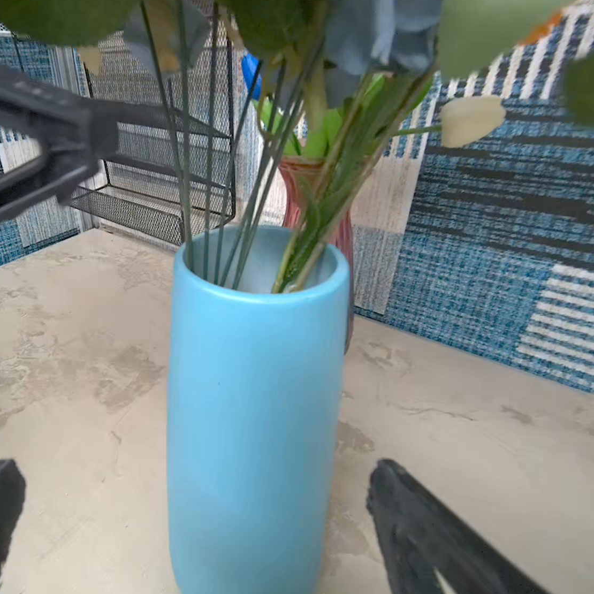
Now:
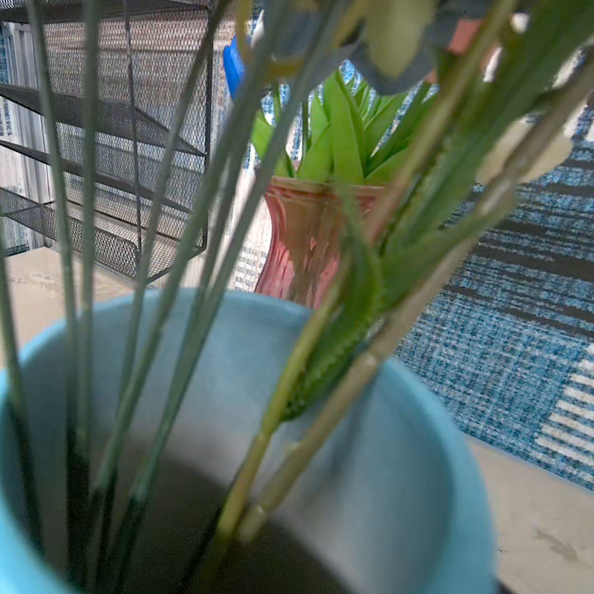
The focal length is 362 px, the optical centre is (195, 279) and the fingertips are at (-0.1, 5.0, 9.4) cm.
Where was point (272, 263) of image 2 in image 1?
[289, 219]
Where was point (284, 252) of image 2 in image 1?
[298, 211]
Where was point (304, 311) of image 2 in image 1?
[293, 230]
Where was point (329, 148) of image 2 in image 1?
[325, 131]
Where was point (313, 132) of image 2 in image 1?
[312, 118]
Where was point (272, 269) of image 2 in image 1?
[289, 223]
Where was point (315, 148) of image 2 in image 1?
[314, 130]
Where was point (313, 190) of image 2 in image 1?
[314, 163]
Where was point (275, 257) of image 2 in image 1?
[291, 215]
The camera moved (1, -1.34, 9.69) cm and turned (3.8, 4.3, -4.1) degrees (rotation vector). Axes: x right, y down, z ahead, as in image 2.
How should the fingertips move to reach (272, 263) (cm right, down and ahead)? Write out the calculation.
Same point in image 1: (289, 219)
Lens distortion: small, but non-square pixels can throw off triangulation
Depth: about 27.7 cm
Right of the camera = (x - centre x) * depth / focal length = (272 - 195) * 27.7 / 362 = 5.9 cm
Down from the camera = (y - centre y) * depth / focal length = (263 - 279) * 27.7 / 362 = -1.2 cm
Offset = (right, down, depth) - fingertips = (5.9, -1.2, 27.7) - (-0.1, 5.0, 9.4) = (6.0, -6.2, 18.3) cm
Would closing now pinch that exact spot? no
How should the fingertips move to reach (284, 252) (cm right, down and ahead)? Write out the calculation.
Same point in image 1: (298, 211)
Lens distortion: small, but non-square pixels can throw off triangulation
Depth: about 26.4 cm
Right of the camera: about 6.5 cm
Down from the camera: about -1.8 cm
Offset = (right, down, depth) - fingertips = (6.5, -1.8, 26.4) - (-0.1, 5.0, 9.4) = (6.6, -6.8, 17.0) cm
Would closing now pinch that exact spot? no
